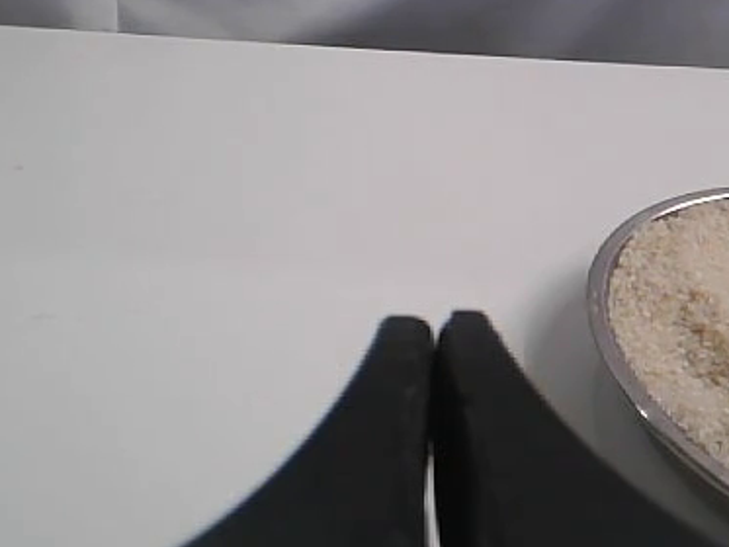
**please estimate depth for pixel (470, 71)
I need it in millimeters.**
Approx. 643 millimeters

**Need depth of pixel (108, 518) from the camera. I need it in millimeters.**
Approx. 358 millimeters

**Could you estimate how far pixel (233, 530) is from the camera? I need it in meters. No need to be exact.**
Approx. 0.07 meters

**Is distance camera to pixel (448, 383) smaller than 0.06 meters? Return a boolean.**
False

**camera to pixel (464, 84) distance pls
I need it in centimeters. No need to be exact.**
Approx. 63 centimeters

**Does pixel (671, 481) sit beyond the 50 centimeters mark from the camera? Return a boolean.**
False

